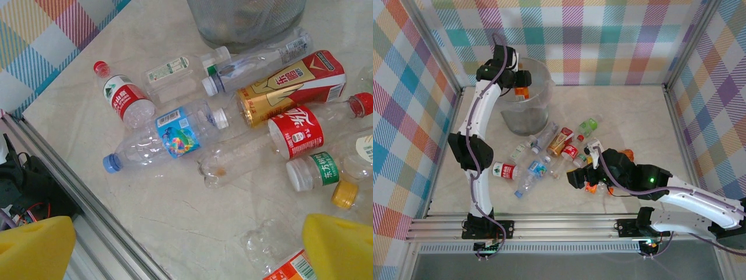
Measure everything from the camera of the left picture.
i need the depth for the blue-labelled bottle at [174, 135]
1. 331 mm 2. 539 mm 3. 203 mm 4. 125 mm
1
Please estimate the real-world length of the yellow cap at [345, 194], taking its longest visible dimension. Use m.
0.031 m.
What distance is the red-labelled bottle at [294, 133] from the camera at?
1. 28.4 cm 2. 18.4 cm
1
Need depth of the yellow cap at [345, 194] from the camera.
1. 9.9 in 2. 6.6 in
1
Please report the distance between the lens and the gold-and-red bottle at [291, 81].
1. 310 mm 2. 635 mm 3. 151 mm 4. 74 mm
1
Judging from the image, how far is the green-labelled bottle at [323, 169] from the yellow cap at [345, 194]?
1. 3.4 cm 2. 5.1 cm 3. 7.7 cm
1
